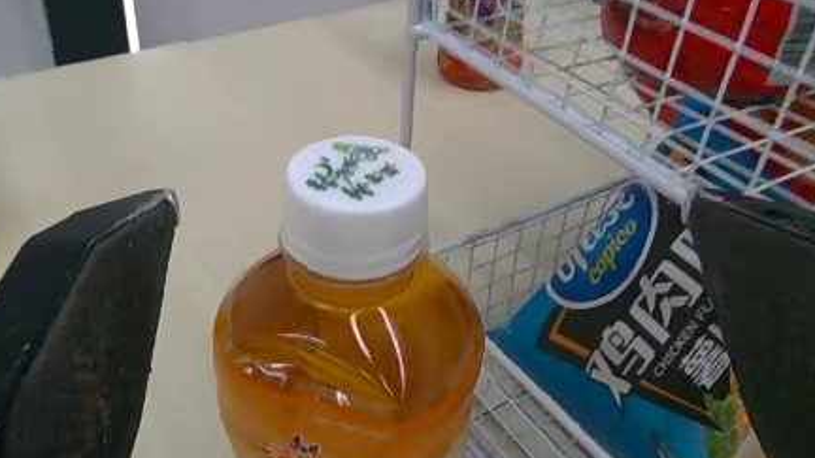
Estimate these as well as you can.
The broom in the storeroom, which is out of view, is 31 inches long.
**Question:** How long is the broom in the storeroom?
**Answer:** The broom in the storeroom is 31 inches long.

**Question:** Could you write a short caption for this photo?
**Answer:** A robot gripper is poised around a bottle of amber drink beside a white wire rack holding snack packets.

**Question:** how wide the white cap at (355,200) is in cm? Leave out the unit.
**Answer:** 2.9

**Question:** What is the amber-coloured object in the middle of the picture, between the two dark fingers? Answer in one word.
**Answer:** Bottle

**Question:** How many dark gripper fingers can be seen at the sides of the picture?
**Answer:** There are two dark gripper fingers, one on each side.

